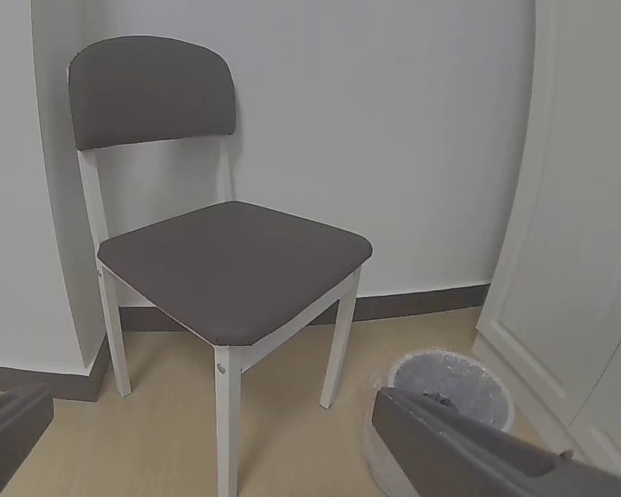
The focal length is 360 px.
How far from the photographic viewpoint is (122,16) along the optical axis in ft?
2.077

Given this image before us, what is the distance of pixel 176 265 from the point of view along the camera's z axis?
0.510 metres

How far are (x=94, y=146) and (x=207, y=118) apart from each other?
25.8 cm

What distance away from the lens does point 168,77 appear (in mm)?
596

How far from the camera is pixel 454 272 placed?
122.1 centimetres

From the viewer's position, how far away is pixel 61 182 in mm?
554

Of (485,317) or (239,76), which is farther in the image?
(485,317)

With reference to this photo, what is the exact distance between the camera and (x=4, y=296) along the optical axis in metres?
0.556

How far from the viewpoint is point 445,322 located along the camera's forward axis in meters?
1.225

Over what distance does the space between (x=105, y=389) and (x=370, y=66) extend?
106.4cm

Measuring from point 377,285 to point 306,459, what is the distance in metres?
0.590

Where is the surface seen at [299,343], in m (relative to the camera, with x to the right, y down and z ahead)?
(-0.027, 0.282, 1.061)

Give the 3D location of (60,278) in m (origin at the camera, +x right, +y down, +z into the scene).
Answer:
(-0.479, 0.069, 0.576)

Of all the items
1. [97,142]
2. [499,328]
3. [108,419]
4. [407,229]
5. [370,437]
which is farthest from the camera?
[407,229]

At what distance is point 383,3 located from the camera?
788mm

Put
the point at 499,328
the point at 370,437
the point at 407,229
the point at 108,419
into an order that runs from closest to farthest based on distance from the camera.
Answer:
the point at 370,437 → the point at 108,419 → the point at 499,328 → the point at 407,229

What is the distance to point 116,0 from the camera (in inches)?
24.06

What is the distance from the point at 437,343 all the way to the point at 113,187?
1.057m

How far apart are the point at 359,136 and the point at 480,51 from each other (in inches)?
17.70

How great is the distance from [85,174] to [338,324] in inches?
22.72

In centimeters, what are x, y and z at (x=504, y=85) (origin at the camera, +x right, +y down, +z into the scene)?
(60.8, -46.4, 97.8)

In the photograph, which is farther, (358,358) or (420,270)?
(420,270)

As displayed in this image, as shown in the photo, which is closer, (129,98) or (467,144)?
(129,98)
